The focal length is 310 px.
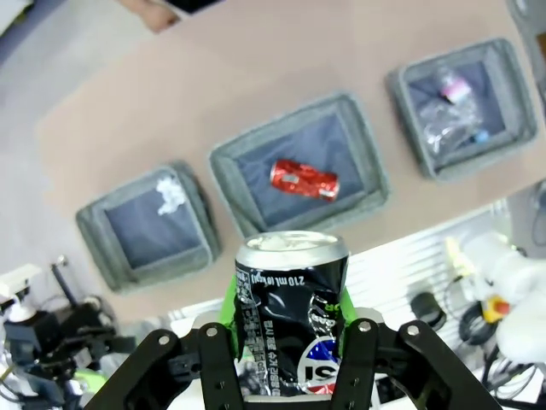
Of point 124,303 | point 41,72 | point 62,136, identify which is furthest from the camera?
point 41,72

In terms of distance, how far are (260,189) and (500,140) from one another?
529 millimetres

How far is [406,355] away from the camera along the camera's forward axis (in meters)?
0.092

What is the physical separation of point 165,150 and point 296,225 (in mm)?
315

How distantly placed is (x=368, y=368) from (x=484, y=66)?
690 millimetres

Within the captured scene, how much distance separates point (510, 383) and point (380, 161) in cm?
90.9

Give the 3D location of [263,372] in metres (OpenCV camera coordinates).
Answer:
(-0.004, 0.070, 0.125)

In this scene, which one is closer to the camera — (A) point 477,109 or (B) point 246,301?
(B) point 246,301

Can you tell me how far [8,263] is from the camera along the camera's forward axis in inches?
75.29

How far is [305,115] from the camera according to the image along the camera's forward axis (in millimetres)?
571

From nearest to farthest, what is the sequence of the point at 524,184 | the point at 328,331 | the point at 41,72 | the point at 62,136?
the point at 328,331 → the point at 524,184 → the point at 62,136 → the point at 41,72

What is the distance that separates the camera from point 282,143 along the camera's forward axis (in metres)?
0.595

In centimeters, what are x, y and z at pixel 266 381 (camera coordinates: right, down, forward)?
(-0.2, 7.4, 12.5)

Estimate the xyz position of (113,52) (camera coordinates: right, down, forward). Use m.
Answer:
(-0.879, -0.890, 1.431)

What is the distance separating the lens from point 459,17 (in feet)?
1.589

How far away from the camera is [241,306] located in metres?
0.124

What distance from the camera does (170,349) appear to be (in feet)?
0.332

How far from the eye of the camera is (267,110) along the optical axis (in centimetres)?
58.8

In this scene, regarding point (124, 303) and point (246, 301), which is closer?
point (246, 301)

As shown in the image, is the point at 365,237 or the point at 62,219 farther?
the point at 62,219

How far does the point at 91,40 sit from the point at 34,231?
1.359 metres

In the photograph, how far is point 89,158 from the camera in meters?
0.655

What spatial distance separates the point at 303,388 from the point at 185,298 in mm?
647
